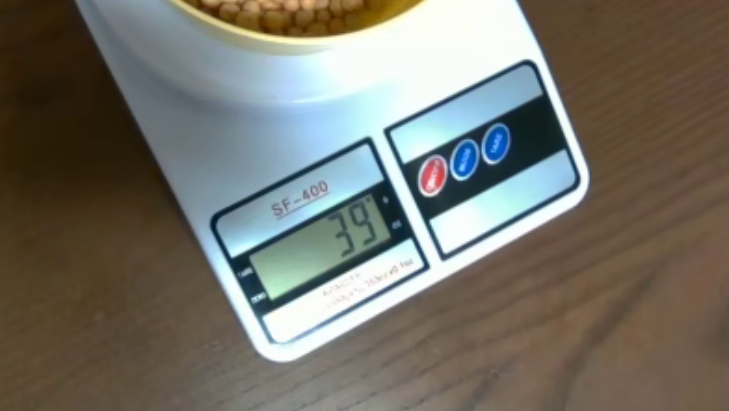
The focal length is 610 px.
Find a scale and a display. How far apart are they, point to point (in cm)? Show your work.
Scale: pixel (365, 160), depth ~ 22.6 cm
Display: pixel (344, 235), depth ~ 22.7 cm
Gap in the image plane ~ 2.9 cm
Depth gap = 22.7 - 22.6 = 0.1 cm
Distance = sqrt(gap in the image plane**2 + depth gap**2) = sqrt(2.9**2 + 0.1**2) = 2.9 cm
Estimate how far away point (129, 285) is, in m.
0.234
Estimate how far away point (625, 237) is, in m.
0.262
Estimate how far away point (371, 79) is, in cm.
21.8
